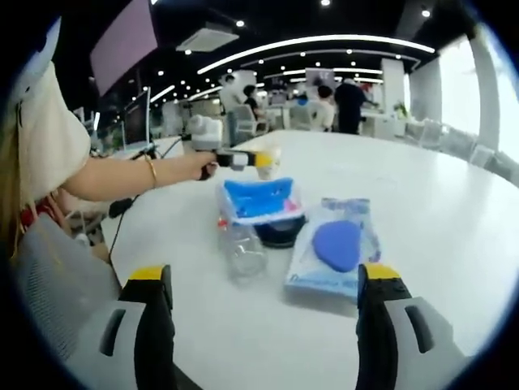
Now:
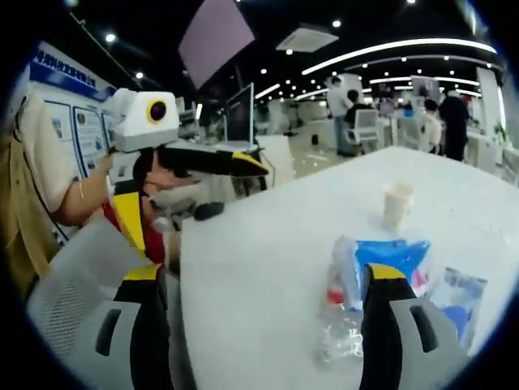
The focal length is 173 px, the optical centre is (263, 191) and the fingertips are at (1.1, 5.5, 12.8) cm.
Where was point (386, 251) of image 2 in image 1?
[253, 186]
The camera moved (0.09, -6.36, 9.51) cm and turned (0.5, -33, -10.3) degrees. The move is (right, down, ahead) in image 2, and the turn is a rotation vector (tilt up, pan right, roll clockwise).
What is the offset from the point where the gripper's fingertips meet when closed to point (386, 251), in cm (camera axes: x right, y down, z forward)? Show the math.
In image 1: (253, 186)
Lens distortion: too large to triangulate
Estimated depth ≈ 15.6 cm
Right of the camera ≈ 14.5 cm
Down from the camera ≈ 7.0 cm
From the fingertips = (right, down, depth) - fingertips = (14.5, 7.0, 15.6) - (1.1, 5.5, 12.8) = (13.4, 1.5, 2.8) cm
Between the fingers? no
